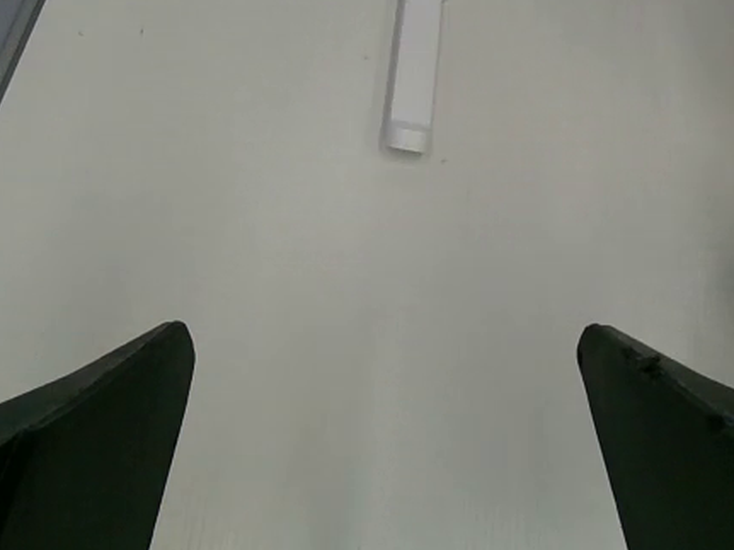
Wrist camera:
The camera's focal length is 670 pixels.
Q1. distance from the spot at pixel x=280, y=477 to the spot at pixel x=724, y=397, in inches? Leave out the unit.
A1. 12.6

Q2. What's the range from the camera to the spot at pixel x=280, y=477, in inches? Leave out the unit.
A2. 15.1

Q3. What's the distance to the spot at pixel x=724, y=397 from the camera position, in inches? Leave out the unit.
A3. 3.9

